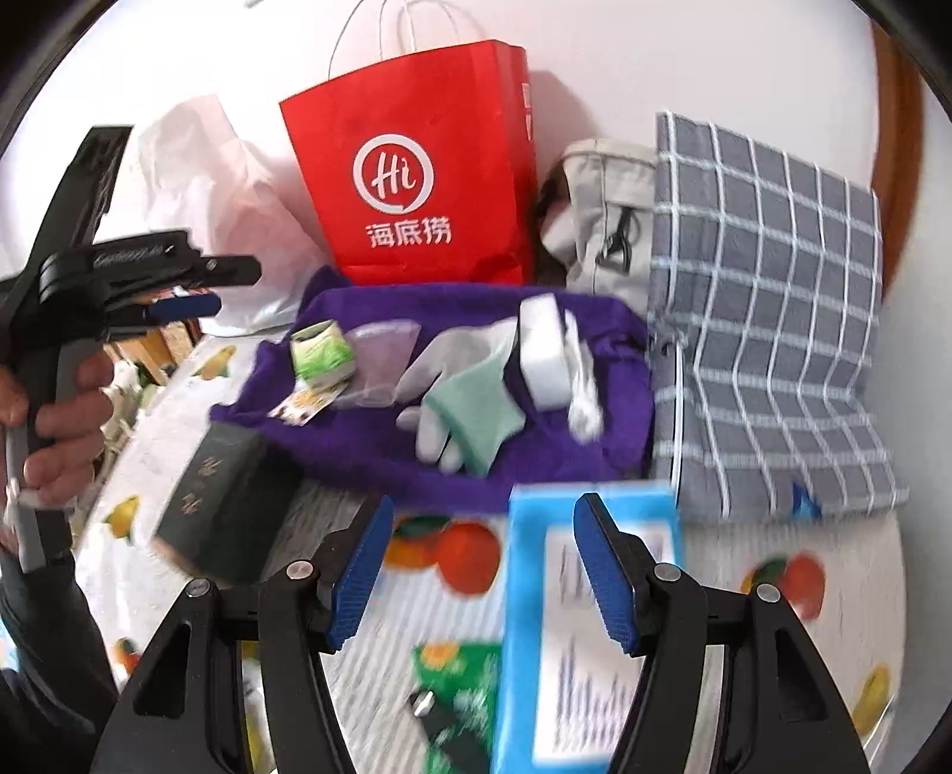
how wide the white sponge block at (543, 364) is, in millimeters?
About 31 mm.

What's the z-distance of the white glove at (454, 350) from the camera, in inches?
About 10.2 in.

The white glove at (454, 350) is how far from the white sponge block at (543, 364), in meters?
About 0.064 m.

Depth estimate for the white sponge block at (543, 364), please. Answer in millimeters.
About 247 mm.

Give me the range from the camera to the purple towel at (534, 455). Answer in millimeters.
About 250 mm.

